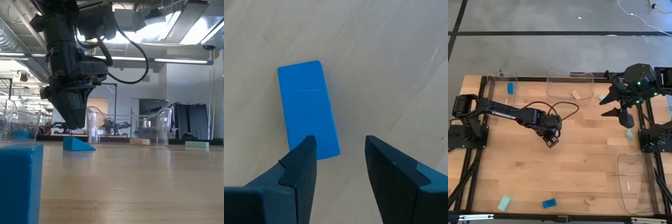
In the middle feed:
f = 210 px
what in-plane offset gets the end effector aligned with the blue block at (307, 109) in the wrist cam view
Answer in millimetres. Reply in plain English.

Just 18 mm to the left and 12 mm up.

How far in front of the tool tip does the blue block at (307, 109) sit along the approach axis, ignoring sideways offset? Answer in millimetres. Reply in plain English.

Around 26 mm forward.

